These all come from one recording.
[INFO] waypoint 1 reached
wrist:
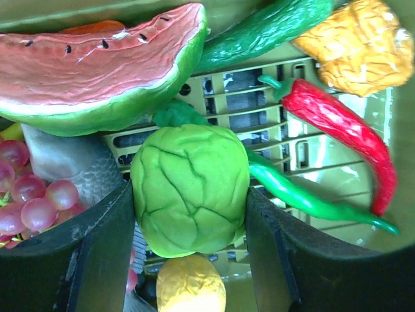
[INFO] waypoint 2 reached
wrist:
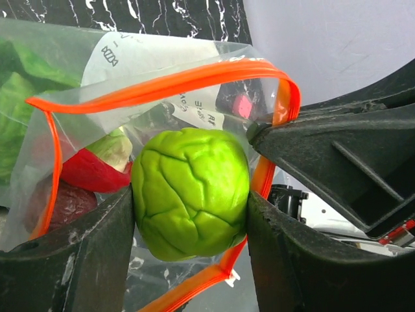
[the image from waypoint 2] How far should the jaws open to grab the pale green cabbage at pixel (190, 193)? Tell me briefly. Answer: 5.3 cm wide.
